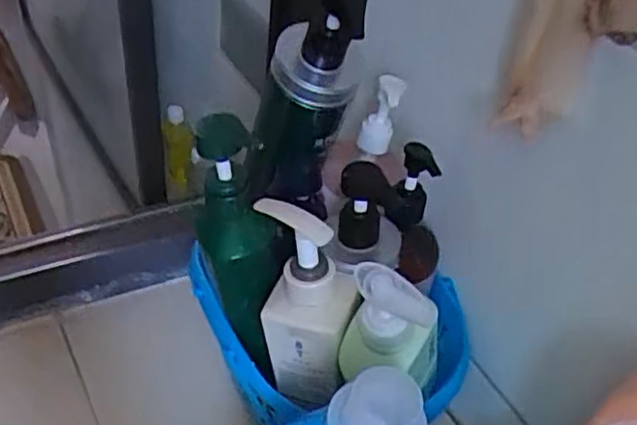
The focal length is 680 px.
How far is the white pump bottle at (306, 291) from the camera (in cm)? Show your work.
Edge pixels: (297, 206), (312, 409)
Actual span ≈ 14.4 cm
Span in the image = sqrt((312 - 297)^2 + (409 - 206)^2) = 204 px
Distance from the camera = focal length * actual span / span in the image = 680 * 14.4 / 204 = 48.0 cm
